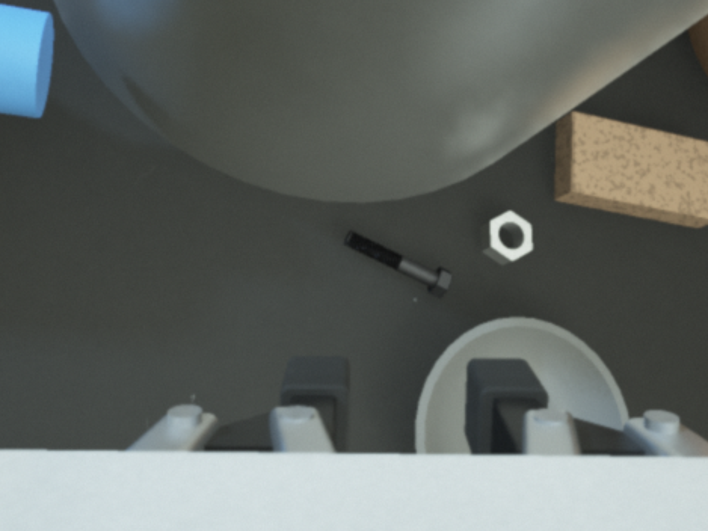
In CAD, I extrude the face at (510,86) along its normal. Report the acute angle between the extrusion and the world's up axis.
90°.
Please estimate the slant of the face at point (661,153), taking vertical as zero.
90°.
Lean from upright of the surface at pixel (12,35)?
87°.
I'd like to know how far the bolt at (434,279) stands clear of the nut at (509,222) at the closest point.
0.017 meters.
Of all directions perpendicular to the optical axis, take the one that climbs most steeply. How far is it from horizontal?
20°.
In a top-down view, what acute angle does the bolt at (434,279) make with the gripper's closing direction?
22°.
